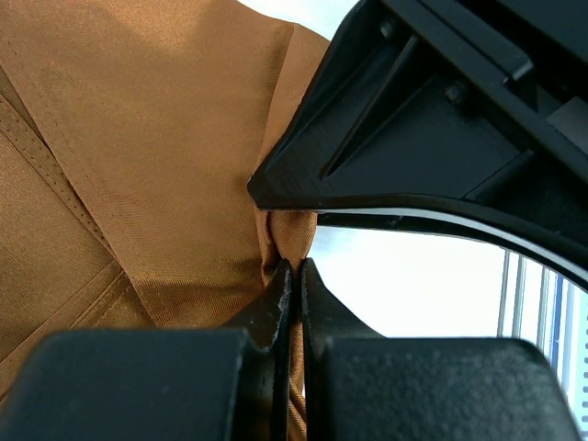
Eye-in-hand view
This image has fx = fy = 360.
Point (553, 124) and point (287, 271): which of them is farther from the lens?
Point (287, 271).
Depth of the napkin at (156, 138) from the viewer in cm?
15 centimeters.
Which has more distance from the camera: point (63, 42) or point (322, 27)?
Point (322, 27).
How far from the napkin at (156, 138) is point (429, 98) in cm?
11 centimeters.
